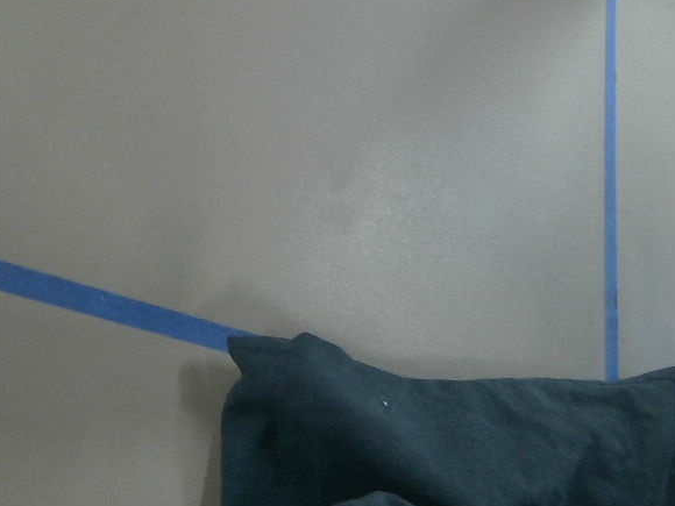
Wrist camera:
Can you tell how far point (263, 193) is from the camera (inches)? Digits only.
9.2

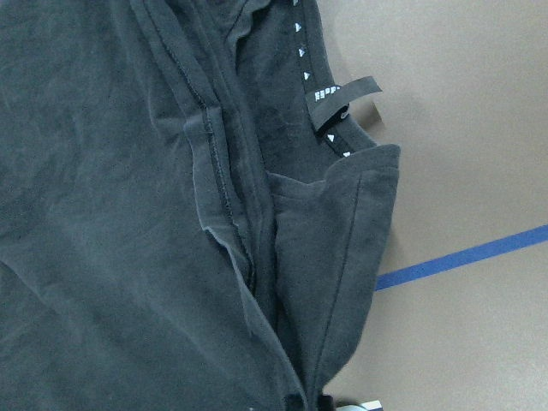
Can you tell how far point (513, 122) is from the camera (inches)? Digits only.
10.4

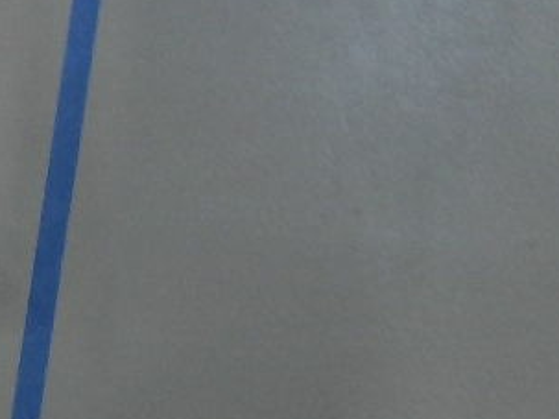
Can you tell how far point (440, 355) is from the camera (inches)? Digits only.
10.8

